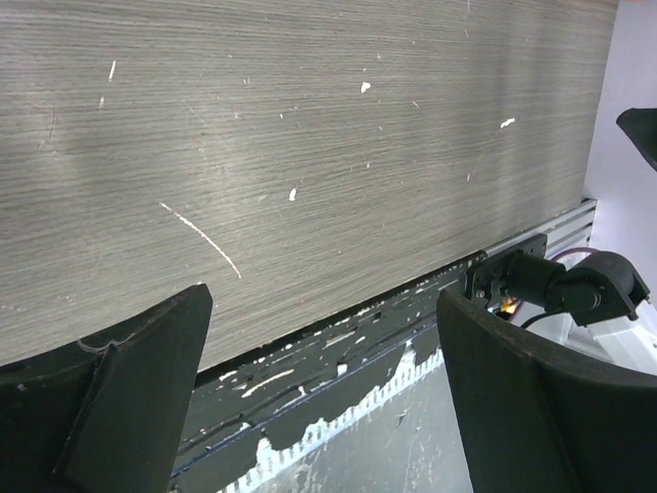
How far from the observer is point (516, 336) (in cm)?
9.6

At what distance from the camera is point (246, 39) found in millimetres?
251

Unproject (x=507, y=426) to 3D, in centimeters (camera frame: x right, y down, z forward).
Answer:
(4.1, 4.1, 9.1)

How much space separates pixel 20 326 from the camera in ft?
0.699

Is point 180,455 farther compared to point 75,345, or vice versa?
point 180,455

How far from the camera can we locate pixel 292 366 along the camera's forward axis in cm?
34.7

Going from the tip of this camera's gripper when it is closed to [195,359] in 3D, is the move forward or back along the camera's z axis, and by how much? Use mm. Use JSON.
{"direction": "back", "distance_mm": 18}

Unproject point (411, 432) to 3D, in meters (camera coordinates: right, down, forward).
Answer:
(0.104, 0.232, 0.503)

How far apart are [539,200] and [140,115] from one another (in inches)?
21.33

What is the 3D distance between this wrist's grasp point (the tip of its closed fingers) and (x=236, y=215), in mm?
147

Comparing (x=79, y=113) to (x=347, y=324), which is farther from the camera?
(x=347, y=324)

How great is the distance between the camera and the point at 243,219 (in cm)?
28.2

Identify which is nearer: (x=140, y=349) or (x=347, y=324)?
(x=140, y=349)

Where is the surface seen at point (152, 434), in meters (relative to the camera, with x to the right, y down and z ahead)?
(-0.044, 0.047, 0.100)

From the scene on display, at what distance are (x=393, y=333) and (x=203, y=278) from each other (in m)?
0.233

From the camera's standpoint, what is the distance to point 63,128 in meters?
0.203

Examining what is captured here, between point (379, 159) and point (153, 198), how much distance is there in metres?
0.192

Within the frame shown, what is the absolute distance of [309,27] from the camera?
27.6cm

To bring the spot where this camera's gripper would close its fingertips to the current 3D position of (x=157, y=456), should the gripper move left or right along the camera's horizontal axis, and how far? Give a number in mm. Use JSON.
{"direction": "left", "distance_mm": 42}

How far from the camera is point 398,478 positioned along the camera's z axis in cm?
51.0

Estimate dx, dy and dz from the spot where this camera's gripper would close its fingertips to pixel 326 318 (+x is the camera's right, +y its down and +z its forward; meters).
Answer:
(0.001, 0.047, 0.214)

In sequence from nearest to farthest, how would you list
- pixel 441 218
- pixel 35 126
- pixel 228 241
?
pixel 35 126
pixel 228 241
pixel 441 218

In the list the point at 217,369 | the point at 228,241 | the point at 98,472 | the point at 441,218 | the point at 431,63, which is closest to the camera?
the point at 98,472

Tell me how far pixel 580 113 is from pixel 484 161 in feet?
0.851

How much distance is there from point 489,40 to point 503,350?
414 mm

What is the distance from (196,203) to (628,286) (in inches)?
18.24

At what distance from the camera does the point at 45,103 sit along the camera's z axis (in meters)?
0.196
